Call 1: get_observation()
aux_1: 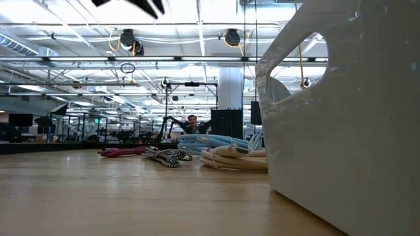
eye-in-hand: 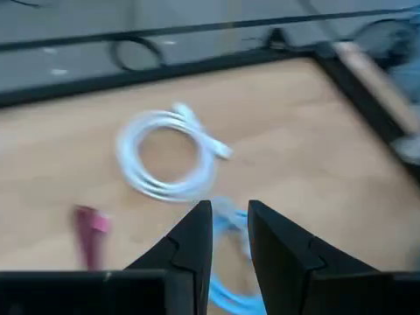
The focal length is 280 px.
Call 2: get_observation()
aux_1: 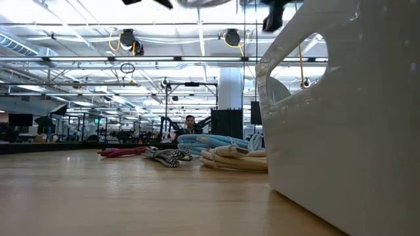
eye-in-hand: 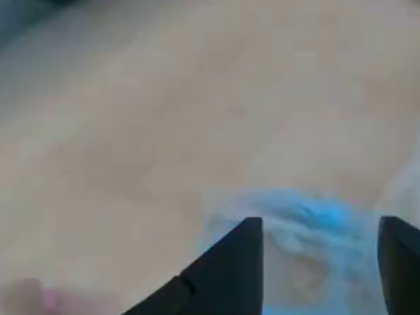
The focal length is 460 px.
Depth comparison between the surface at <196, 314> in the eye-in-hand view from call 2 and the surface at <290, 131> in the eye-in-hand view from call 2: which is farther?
The surface at <290, 131> in the eye-in-hand view from call 2
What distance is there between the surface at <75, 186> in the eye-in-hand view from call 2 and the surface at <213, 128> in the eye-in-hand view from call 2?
13.6 cm
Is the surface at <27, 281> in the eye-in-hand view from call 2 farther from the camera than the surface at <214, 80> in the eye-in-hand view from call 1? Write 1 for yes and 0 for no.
0
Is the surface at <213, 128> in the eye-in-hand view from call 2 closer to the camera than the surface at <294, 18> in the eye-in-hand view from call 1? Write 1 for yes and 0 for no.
1
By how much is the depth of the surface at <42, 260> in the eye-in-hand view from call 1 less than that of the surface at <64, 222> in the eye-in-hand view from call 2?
10.0 cm
